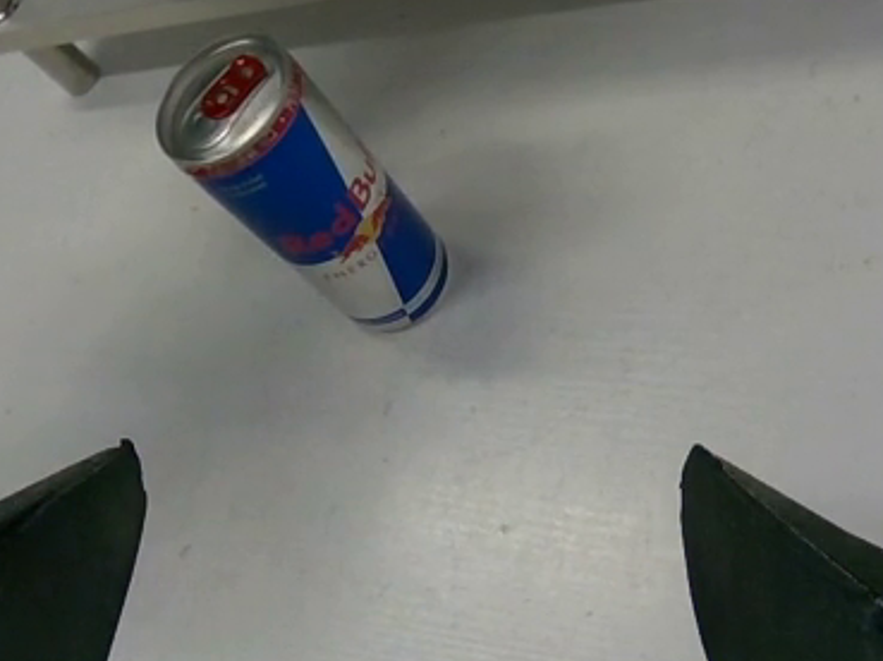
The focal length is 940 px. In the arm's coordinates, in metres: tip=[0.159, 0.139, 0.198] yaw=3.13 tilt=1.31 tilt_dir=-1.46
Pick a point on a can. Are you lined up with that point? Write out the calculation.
Can: at (242, 120)
Going straight down, the gripper lands at: (670, 634)
Error right in the picture ≈ -0.095 m
Error up in the picture ≈ 0.146 m
Picture right, in the arm's axes = (cos(yaw), sin(yaw)) = (cos(3.13), sin(3.13)) = (-1.000, 0.012)
Picture up, in the arm's axes = (-sin(yaw), cos(yaw)) = (-0.012, -1.000)
Move = error right * picture right + error up * picture up = -0.095 * (-1.000, 0.012) + 0.146 * (-0.012, -1.000) = (0.093, -0.147) m
Goal = tip + move = (0.159, 0.139) + (0.093, -0.147) = (0.252, -0.008) m
Length of the move = sqrt(0.093^2 + (-0.147)^2) = 0.174 m
Lined up (within 0.02 m)? 0.174 >= 0.02, so no
